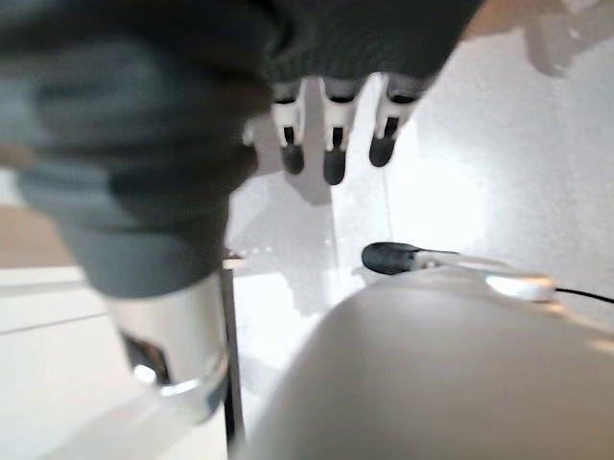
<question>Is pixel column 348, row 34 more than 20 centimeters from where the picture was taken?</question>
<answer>No</answer>
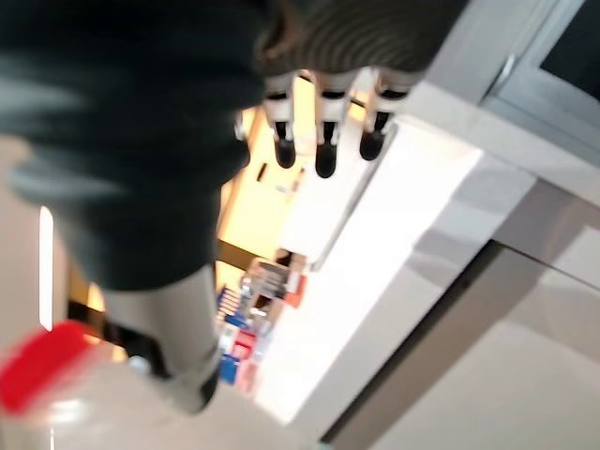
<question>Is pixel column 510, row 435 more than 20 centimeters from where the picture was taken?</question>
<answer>Yes</answer>
